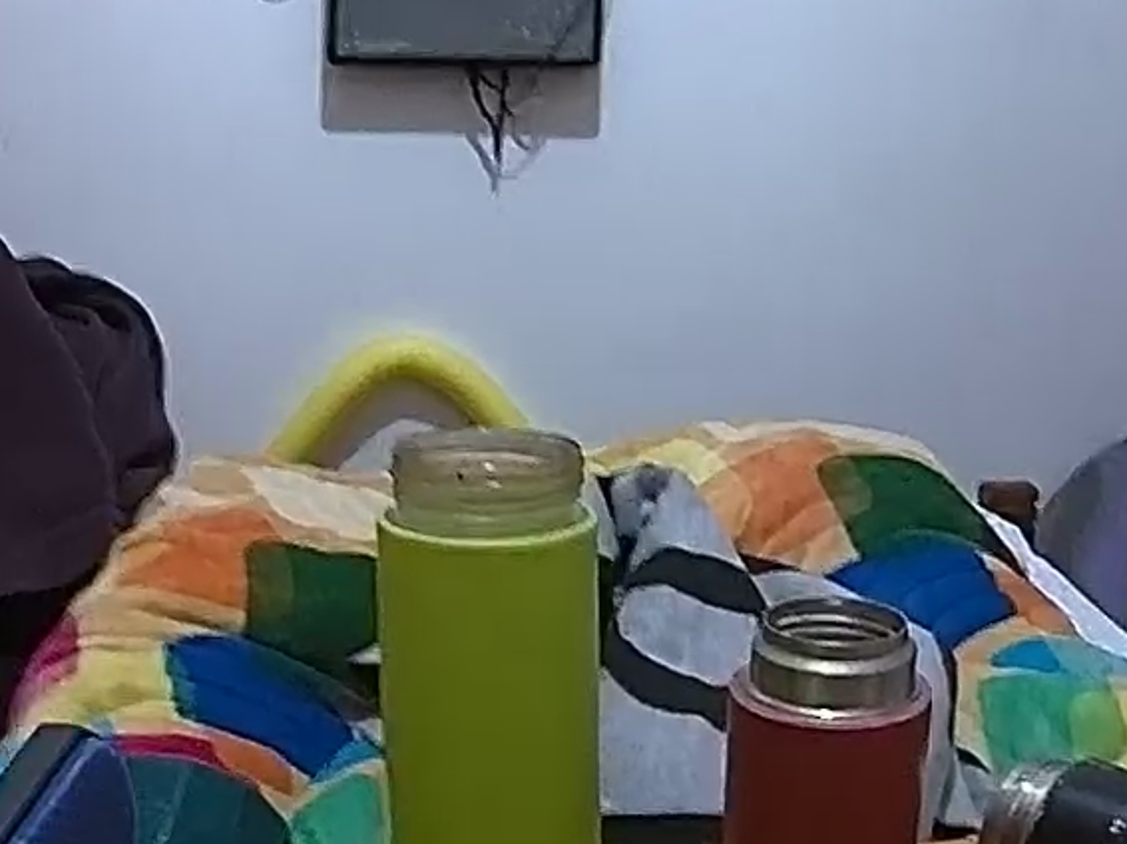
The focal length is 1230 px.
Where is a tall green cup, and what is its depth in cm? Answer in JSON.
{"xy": [484, 532], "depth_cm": 31.7}
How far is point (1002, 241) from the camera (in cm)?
199.8
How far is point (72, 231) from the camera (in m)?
1.749
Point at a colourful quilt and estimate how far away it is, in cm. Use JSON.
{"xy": [229, 624], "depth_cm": 83.9}
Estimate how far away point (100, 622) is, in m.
0.794
